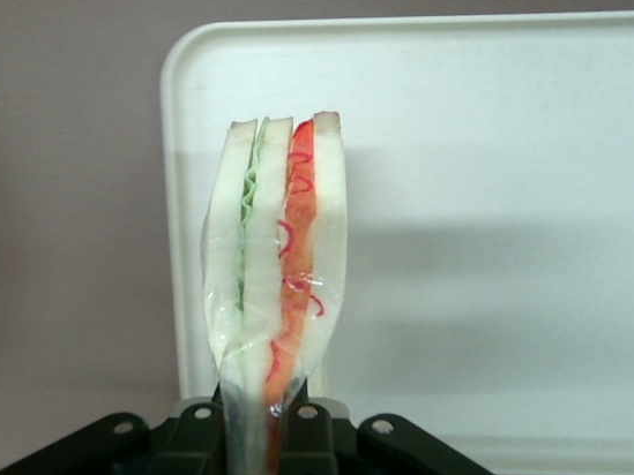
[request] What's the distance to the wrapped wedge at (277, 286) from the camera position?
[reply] Roughly 13.6 cm.
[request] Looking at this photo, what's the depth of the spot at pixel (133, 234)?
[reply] The depth is 27.1 cm.
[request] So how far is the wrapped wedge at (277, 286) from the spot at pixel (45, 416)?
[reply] Roughly 25.7 cm in a straight line.
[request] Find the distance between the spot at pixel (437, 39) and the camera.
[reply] Somewhere near 24.4 cm.
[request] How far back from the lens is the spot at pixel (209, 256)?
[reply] The depth is 14.3 cm.
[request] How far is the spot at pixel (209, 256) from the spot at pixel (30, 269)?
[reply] The distance is about 20.0 cm.
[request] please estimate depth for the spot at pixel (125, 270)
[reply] About 27.6 cm from the camera.
